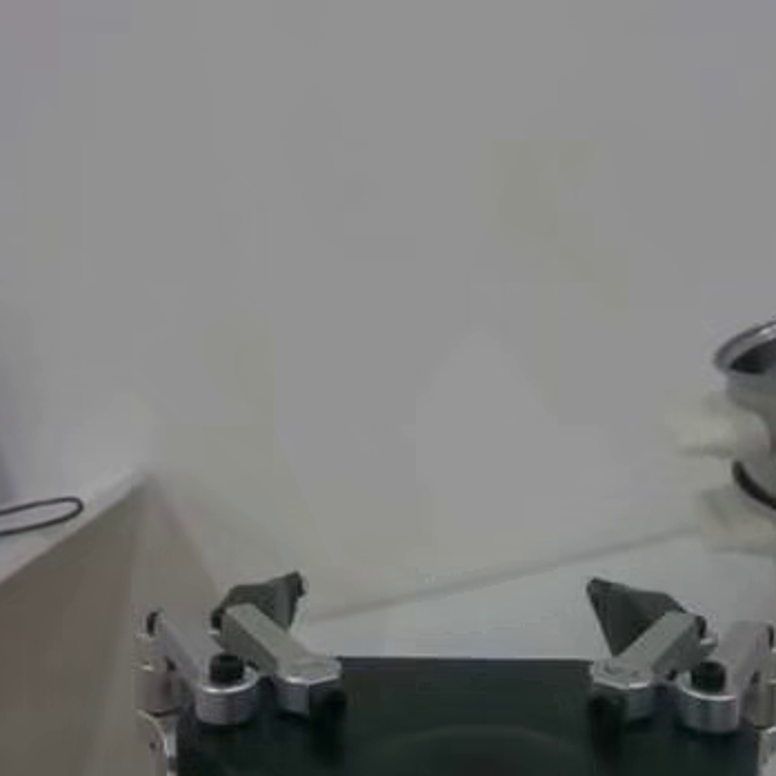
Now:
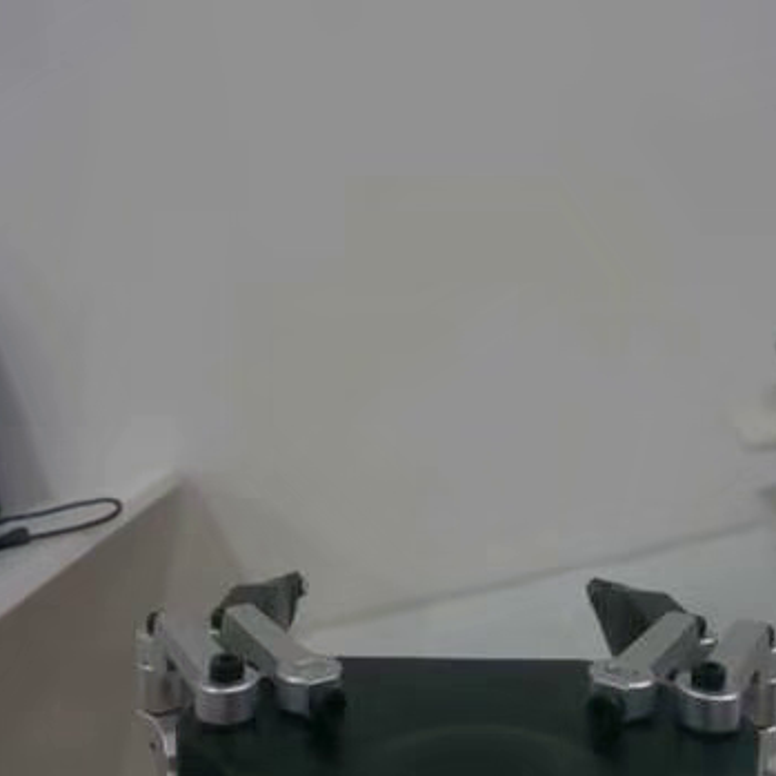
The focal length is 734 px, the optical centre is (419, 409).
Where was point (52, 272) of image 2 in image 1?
[17, 272]
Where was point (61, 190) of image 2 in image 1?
[27, 190]
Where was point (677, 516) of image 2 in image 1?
[630, 520]
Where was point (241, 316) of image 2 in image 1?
[206, 319]
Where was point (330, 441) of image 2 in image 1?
[292, 443]
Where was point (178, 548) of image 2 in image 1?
[141, 547]
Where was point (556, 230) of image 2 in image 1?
[516, 240]
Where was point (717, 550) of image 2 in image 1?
[667, 552]
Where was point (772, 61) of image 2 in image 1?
[723, 81]
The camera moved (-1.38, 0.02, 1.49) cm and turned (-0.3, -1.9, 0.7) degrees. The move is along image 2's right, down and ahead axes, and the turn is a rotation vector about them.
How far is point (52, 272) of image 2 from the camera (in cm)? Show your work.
Match in image 1: (17, 272)
Lens distortion: small
With the camera's turn undone = (17, 272) rotated by (0.3, 1.9, -0.7) degrees = (46, 275)
Parallax in x = 46 − 52 = -6 px, too small to triangulate
Estimated depth ≈ 72.1 cm
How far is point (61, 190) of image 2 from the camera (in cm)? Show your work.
Match in image 1: (27, 190)
Lens distortion: small
With the camera's turn undone = (27, 190) rotated by (0.3, 1.9, -0.7) degrees = (55, 194)
Parallax in x = 55 − 61 = -6 px, too small to triangulate
Estimated depth ≈ 70.6 cm
